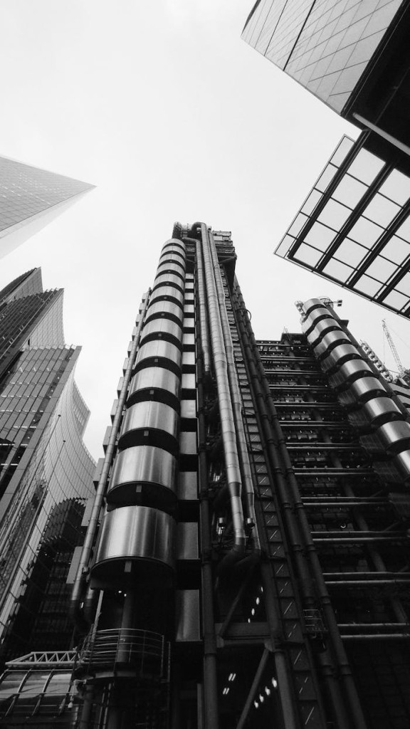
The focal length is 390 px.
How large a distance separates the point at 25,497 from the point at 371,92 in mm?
70690

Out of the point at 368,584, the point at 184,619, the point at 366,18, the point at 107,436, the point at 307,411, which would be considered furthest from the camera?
the point at 307,411

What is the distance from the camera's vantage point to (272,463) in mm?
27453

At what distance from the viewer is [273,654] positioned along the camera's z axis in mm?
17109

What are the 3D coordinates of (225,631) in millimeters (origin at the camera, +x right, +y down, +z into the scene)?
(932, 12284, 17844)

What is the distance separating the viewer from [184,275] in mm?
48781

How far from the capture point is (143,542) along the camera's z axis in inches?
775

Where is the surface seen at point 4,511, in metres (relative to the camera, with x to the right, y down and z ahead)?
(-30.85, 22.63, 59.78)

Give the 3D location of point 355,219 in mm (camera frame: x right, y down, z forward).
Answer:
(6846, -6587, 17656)

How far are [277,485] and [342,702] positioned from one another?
11184 mm

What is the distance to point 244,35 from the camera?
34.2m

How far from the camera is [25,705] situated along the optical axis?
25.9 meters

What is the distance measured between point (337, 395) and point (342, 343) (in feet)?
24.2

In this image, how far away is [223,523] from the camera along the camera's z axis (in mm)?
24047

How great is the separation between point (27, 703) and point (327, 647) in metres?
21.2

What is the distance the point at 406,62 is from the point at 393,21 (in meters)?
0.98

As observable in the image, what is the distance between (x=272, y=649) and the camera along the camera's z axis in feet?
56.2

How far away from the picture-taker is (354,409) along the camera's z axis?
36.4 metres

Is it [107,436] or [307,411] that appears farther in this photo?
[307,411]

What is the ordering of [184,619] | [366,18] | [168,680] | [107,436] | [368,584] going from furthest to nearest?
[107,436] > [368,584] > [184,619] > [168,680] > [366,18]

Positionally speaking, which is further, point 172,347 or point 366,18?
point 172,347

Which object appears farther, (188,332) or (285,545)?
(188,332)

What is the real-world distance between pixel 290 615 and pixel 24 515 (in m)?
57.3
